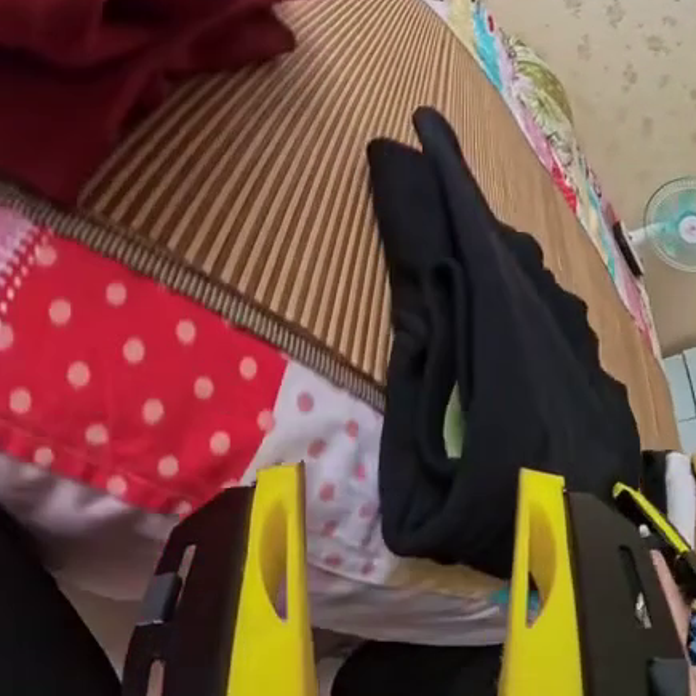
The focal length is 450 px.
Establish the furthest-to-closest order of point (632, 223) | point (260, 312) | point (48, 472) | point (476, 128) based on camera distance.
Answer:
point (632, 223)
point (476, 128)
point (260, 312)
point (48, 472)

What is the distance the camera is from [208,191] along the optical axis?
0.271 m

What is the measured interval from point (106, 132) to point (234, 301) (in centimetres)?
11.0

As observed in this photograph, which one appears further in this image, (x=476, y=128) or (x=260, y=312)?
(x=476, y=128)

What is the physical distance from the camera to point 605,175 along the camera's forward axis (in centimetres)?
207.7

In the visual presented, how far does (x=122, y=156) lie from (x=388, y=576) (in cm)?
32.9

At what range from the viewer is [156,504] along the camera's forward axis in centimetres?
21.2

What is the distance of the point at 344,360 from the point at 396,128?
34.5 cm

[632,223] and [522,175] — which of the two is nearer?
[522,175]

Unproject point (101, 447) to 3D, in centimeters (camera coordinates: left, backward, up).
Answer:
(11.8, -19.6, -4.0)

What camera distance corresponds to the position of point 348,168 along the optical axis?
39.0 cm

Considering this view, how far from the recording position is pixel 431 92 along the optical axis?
0.657m

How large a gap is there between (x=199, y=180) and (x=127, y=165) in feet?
0.149

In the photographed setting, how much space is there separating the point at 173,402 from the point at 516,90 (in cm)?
168.8

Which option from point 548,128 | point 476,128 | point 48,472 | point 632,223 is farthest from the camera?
point 632,223

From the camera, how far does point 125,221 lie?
0.223m

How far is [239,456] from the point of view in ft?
0.767

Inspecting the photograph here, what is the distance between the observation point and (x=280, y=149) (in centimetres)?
33.6

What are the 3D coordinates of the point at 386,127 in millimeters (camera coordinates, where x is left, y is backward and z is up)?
(-34, -482, 245)

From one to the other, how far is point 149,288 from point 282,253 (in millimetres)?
95

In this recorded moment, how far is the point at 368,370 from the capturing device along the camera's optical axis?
301 mm

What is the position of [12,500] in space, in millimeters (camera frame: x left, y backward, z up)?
(181, -197, -65)

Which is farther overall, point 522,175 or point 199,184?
point 522,175
